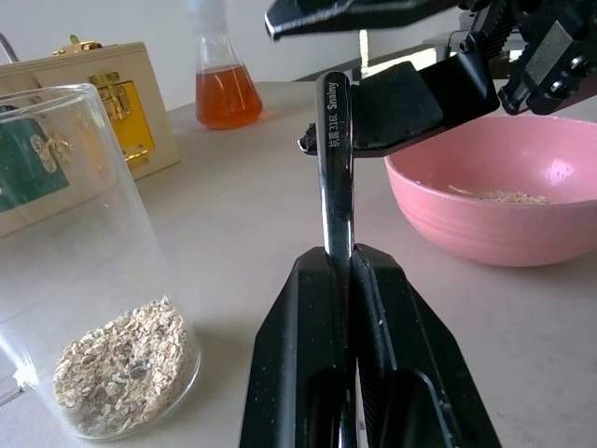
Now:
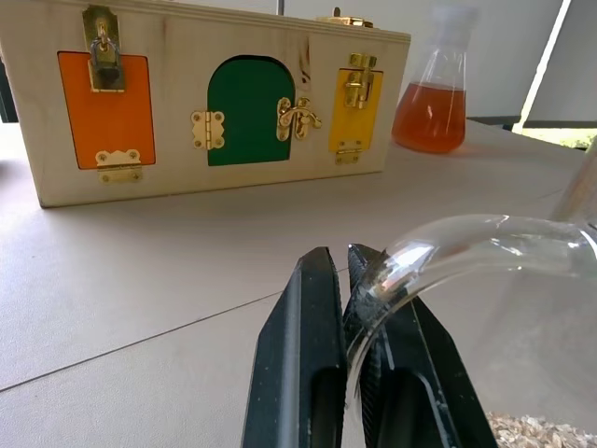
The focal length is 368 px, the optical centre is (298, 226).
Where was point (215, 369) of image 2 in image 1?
out of view
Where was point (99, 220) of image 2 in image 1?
out of view
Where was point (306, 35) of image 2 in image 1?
[31, 75]
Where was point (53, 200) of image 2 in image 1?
out of view
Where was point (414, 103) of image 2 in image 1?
[206, 89]
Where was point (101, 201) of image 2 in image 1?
out of view
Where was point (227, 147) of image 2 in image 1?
out of view
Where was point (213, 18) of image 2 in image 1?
out of view
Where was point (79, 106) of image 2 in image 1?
out of view
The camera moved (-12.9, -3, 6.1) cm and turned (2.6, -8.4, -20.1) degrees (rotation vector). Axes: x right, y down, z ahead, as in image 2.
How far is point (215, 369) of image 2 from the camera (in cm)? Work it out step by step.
Match in image 1: out of view, so can't triangulate
Estimated depth ~ 14.5 cm
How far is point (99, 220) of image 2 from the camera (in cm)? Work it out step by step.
Match in image 1: out of view, so can't triangulate
Estimated depth ~ 23.3 cm
